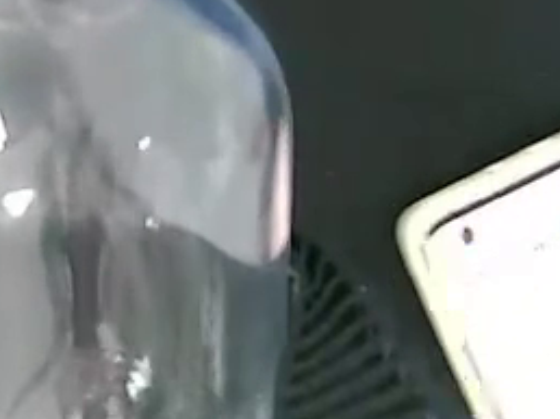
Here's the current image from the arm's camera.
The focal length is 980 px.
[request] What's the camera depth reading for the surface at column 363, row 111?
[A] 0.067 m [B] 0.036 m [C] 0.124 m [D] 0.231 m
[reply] D
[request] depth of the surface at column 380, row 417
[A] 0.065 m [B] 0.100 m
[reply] B
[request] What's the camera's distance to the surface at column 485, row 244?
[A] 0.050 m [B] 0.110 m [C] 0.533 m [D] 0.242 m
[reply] D
